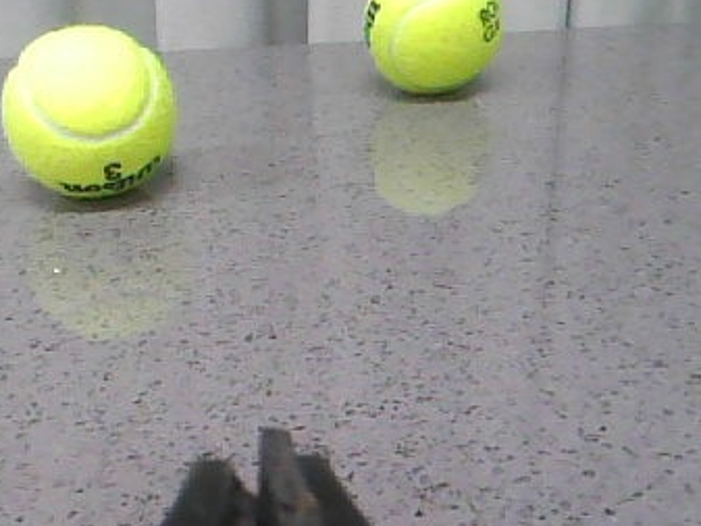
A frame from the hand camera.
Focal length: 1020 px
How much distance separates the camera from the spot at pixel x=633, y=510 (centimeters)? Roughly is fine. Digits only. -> 24
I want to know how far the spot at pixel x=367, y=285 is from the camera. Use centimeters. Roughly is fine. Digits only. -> 34
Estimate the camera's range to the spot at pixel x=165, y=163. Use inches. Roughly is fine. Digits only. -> 18
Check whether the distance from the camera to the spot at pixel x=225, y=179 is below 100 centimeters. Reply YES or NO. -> YES.
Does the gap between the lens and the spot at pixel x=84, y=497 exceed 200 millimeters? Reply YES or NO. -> YES.
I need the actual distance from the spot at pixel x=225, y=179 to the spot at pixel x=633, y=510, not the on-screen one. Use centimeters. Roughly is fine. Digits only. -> 25
